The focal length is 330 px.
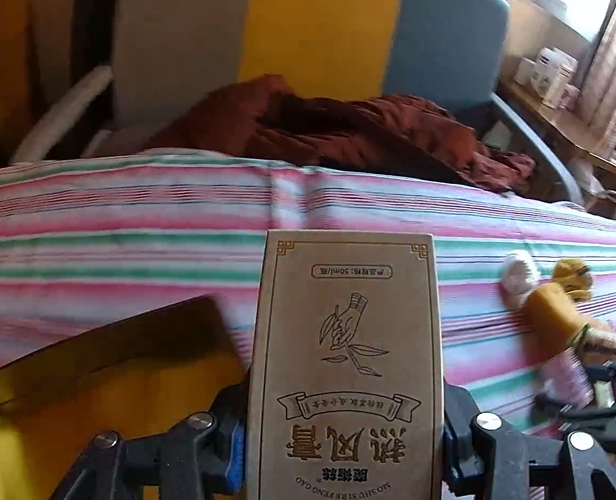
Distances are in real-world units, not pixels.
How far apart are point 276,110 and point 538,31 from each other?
49.43 inches

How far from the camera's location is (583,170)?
0.853 meters

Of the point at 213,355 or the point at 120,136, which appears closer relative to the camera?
the point at 213,355

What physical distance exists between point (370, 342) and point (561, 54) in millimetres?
1418

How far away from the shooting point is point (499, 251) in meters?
0.379

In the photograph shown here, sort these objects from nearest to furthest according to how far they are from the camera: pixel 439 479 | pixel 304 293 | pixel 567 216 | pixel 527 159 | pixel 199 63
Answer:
pixel 439 479
pixel 304 293
pixel 567 216
pixel 527 159
pixel 199 63

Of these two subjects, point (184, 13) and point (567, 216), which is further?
point (184, 13)

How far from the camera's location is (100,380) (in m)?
0.216

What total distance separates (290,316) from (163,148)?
17.99 inches

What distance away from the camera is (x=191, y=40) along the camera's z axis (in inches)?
27.08

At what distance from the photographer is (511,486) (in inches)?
1.78

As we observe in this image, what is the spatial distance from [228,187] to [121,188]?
0.140m

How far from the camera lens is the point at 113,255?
0.980ft

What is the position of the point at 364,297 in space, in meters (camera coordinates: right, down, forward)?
(0.017, 0.014, 0.097)

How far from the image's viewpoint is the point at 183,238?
321 mm

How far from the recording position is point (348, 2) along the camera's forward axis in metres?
0.663

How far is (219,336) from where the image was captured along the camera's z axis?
25.5cm

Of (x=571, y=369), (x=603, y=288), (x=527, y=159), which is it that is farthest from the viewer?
(x=527, y=159)

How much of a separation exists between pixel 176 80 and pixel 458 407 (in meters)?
0.921

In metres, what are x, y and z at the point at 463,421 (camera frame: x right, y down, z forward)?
(0.043, 0.048, 0.076)

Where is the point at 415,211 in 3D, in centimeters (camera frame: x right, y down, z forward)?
(13.4, -5.0, 39.8)

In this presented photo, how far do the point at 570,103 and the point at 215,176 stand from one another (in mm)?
1540

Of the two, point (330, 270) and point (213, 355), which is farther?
point (213, 355)
